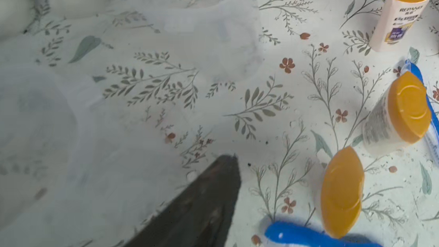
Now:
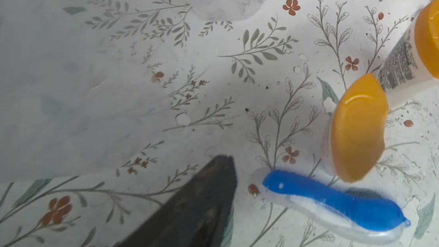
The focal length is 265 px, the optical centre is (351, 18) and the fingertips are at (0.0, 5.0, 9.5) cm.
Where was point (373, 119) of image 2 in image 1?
[352, 185]
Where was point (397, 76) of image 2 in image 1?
[378, 134]
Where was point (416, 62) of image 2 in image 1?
[390, 126]
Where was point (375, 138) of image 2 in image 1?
[354, 201]
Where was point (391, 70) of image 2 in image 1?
[373, 127]
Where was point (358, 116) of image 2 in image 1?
[340, 183]
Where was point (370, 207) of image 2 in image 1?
out of view
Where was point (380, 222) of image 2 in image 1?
out of view
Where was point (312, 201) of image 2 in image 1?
out of view
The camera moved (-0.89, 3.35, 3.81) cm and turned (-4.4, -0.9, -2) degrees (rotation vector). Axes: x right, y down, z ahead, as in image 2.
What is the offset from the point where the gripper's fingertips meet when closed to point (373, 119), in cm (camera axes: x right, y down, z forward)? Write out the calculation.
Match in image 1: (352, 185)
Lens distortion: small, but non-square pixels can throw off triangulation
Depth by eye ≈ 12.6 cm
Right of the camera ≈ 1.0 cm
Down from the camera ≈ 4.5 cm
From the fingertips = (right, down, depth) - fingertips = (1.0, 4.5, 12.6) - (0.0, 5.0, 9.5) = (1.0, -0.5, 3.1) cm
Between the fingers? no
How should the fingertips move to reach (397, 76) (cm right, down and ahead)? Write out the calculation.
Match in image 1: (378, 134)
Lens distortion: small, but non-square pixels can throw off triangulation
Depth by eye ≈ 17.8 cm
Right of the camera ≈ 3.1 cm
Down from the camera ≈ 3.7 cm
From the fingertips = (right, down, depth) - fingertips = (3.1, 3.7, 17.8) - (0.0, 5.0, 9.5) = (3.1, -1.3, 8.3) cm
Between the fingers? no
